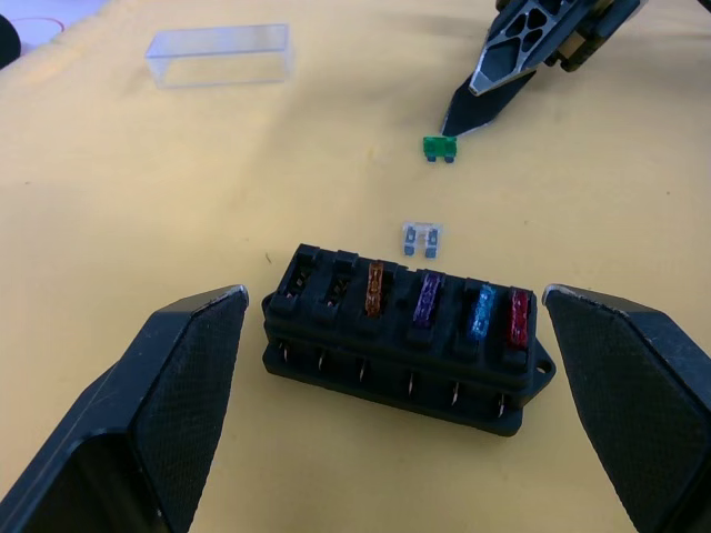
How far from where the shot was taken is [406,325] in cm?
13.9

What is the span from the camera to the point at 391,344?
0.14m

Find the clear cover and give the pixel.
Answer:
[219, 54]

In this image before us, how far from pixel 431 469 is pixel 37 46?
0.39m

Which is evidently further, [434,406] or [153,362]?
[434,406]

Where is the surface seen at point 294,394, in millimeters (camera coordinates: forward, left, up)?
(158, 22, -45)

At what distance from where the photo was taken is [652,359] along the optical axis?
67mm

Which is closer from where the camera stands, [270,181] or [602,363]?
[602,363]

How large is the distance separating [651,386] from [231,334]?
7.6 centimetres

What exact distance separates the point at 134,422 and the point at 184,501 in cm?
2.1

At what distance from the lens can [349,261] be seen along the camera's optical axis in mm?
151

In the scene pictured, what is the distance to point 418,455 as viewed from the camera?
0.14 m

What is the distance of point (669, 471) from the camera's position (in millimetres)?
63

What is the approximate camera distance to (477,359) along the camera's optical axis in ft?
0.43

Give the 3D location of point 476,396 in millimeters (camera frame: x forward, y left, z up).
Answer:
(141, -39, -41)

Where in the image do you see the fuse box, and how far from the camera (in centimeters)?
(407, 340), 13.4 centimeters

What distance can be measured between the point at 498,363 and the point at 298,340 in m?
0.06

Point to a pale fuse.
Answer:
(422, 237)

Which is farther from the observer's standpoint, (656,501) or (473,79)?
(473,79)

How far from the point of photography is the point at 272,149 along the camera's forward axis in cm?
23.5
